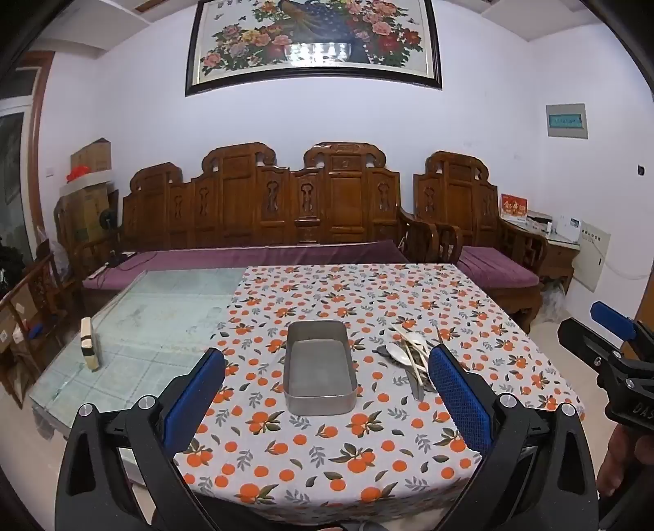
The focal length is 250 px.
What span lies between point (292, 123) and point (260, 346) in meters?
1.44

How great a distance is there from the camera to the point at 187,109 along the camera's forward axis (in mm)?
1298

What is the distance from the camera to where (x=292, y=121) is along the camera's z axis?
4.571 feet

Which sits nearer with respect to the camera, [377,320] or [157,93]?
[377,320]

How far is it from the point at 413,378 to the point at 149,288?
931mm

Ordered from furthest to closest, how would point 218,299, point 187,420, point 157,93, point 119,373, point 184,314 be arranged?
point 157,93
point 218,299
point 184,314
point 119,373
point 187,420

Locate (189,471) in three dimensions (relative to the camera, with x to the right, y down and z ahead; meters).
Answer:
(-0.208, 0.293, 0.253)

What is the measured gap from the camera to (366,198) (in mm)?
1529

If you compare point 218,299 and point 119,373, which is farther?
point 218,299

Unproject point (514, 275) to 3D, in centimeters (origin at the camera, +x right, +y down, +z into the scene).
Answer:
(100.6, -1.7, 107.9)

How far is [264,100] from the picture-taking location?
1.32m

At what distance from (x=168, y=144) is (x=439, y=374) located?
6.744 ft

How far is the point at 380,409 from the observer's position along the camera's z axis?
1.271ft

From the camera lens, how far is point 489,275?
1.07 m

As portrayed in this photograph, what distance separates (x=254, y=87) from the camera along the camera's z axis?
4.181ft

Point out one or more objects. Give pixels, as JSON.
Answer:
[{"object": "bare glass tabletop", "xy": [164, 310]}]

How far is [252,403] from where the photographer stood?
1.304 ft

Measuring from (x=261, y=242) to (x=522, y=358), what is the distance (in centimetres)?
149.0
